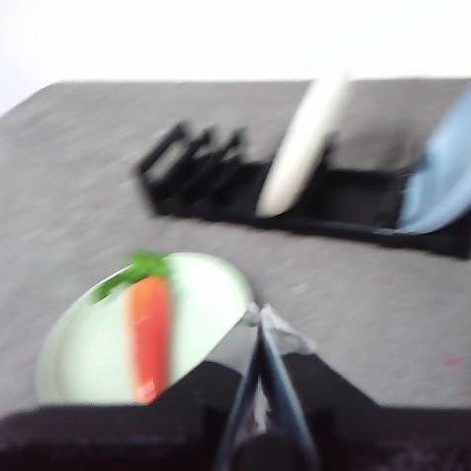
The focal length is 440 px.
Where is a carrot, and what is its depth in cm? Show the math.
Position in the image: (147, 313)
Edges: (130, 340), (168, 339)
Size in pixels = √((168 - 130)² + (340 - 339)²) = 38 px
Physical size ≈ 3.6 cm
Depth = focal length × physical size / size in pixels = 440 × 3.6 / 38 = 41.7 cm
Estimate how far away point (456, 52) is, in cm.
69.4
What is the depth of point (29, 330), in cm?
48.7
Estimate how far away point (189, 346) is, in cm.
43.2
